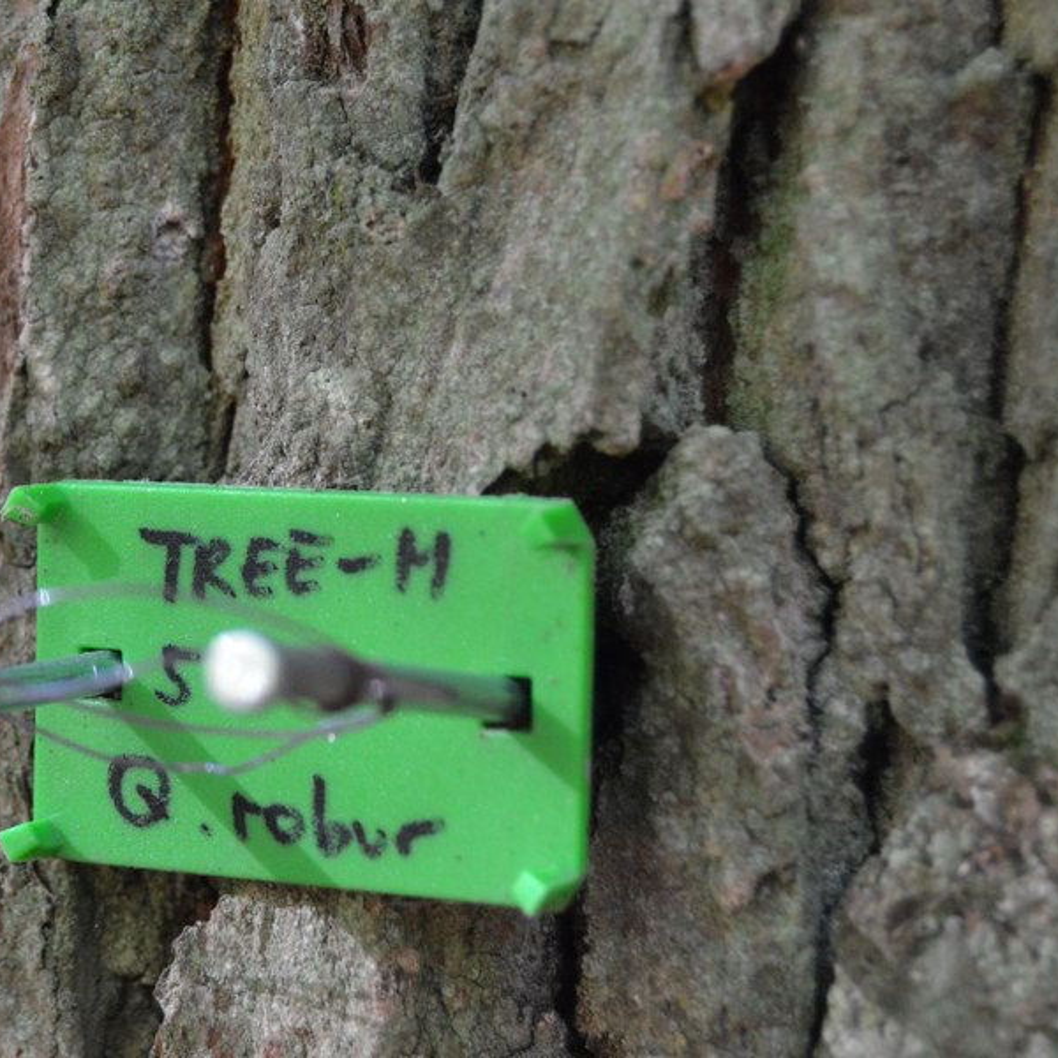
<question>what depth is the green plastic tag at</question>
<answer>approximately 297 millimeters</answer>
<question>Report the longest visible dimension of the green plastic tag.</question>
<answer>approximately 63 millimeters</answer>
